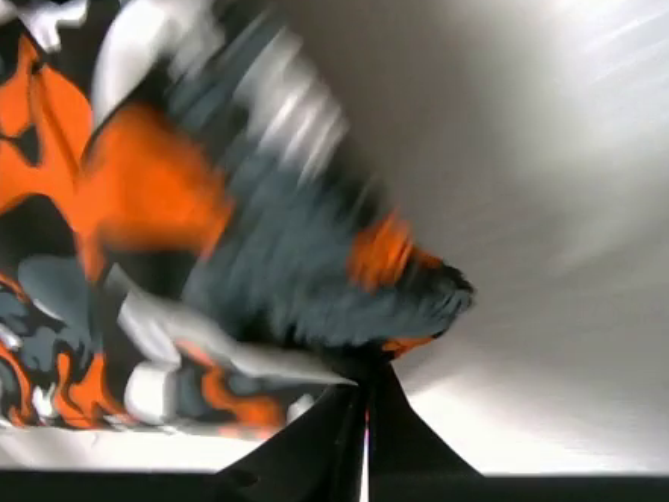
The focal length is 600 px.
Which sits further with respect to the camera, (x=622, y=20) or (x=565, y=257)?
(x=565, y=257)

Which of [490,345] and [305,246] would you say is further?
[490,345]

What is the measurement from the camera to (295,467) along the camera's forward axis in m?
0.079

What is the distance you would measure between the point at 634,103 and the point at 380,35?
5.2cm

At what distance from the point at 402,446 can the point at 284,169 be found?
58 millimetres

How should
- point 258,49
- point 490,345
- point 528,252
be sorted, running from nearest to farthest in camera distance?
point 258,49 → point 528,252 → point 490,345

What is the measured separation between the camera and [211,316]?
0.430 feet

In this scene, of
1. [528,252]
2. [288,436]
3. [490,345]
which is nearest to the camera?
[288,436]

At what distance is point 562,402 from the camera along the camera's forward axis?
156 mm

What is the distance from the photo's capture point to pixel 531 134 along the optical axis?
0.119 m

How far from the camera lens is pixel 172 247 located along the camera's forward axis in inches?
5.04

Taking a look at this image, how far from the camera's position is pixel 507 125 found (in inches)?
4.75

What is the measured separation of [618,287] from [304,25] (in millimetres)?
90

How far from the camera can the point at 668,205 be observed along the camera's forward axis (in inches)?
4.35

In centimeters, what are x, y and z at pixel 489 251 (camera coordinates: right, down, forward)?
(3.7, 0.0, 14.1)

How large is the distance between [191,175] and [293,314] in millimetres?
34

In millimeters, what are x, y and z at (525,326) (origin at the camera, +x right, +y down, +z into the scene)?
(49, 19, 148)

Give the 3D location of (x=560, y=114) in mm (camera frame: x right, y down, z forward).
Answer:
(44, -26, 113)

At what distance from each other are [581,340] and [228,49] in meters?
0.103

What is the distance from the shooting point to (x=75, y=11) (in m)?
0.124

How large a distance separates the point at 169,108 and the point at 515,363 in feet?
0.348

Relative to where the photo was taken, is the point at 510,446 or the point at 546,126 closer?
the point at 546,126

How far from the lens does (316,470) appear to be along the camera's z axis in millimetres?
77
